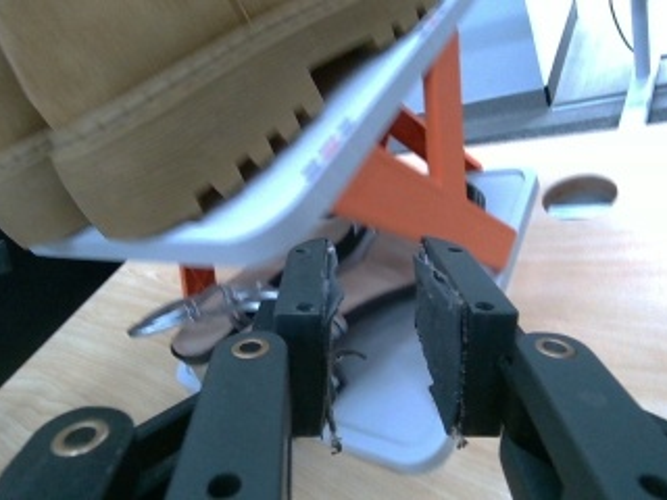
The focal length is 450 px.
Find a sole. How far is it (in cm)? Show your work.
Pixel: (167, 151)
Edges: (219, 41), (280, 148)
Span in the image = √((280 − 219)² + (148 − 41)²) = 123 px
Physical span ≈ 4.5 cm
Distance = focal length × physical span ÷ span in the image = 450 × 4.5 ÷ 123 = 16.5 cm
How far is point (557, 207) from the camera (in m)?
0.346
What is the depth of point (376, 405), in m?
0.269
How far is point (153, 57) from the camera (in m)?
0.152
